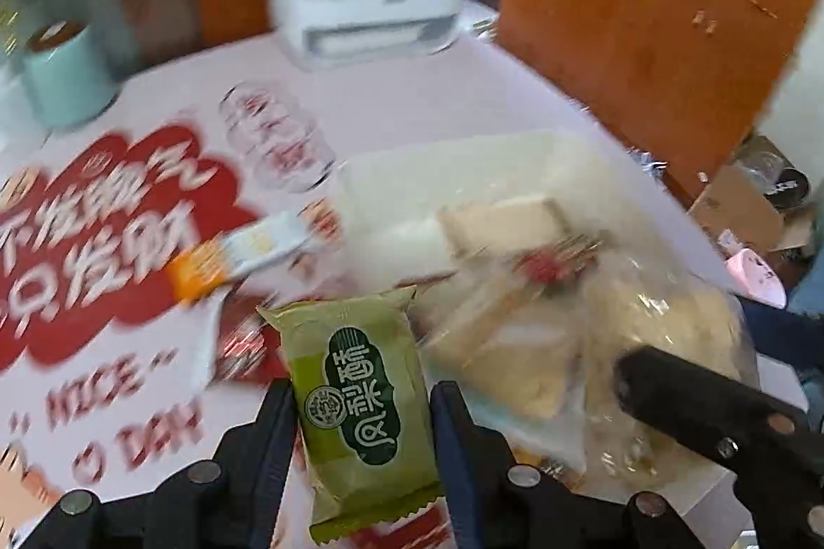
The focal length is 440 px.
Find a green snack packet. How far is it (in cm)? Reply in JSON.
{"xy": [364, 412], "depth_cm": 11.0}
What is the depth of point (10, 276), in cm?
34.5
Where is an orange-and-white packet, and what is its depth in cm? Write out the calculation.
Pixel: (247, 257)
Edges: (172, 285), (304, 224)
Apparent size = √((304 − 172)² + (285 − 224)²) = 145 px
Actual size ≈ 12.4 cm
Depth = focal length × actual size ÷ apparent size = 440 × 12.4 ÷ 145 = 37.6 cm
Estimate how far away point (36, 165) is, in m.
0.436
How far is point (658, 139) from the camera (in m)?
1.438
